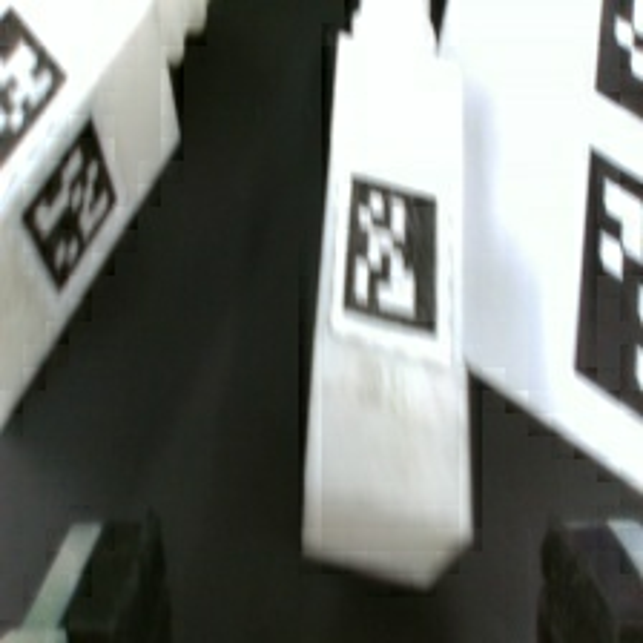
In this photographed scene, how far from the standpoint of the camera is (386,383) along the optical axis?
0.09 meters

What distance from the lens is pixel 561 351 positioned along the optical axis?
0.425ft

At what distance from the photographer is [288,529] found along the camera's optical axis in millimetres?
111

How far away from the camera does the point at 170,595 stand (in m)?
0.10

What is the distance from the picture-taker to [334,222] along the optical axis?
0.10 m

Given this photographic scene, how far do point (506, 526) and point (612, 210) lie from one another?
0.237 feet

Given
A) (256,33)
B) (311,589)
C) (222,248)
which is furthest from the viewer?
(256,33)

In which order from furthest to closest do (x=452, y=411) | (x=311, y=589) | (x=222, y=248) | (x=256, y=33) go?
(x=256, y=33), (x=222, y=248), (x=311, y=589), (x=452, y=411)

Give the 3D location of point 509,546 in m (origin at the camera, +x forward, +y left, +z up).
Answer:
(0.114, -0.046, -0.033)

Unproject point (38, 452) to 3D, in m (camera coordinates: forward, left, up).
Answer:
(0.111, 0.070, -0.019)

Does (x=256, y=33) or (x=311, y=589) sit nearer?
(x=311, y=589)

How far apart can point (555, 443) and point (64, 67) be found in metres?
0.13

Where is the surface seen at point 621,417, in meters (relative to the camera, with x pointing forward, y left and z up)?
(0.126, -0.082, -0.016)

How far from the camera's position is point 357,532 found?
92 mm

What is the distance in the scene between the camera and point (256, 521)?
0.11 meters

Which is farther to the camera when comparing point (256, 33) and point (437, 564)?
point (256, 33)

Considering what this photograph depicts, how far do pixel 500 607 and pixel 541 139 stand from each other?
0.284ft

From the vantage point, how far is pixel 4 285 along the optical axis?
100mm

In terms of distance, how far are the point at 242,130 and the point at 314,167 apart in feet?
0.08

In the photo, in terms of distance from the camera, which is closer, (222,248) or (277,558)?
(277,558)

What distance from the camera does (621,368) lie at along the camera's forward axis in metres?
0.13

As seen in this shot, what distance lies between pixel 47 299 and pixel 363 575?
0.284 feet

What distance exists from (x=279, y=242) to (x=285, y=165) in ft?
0.05
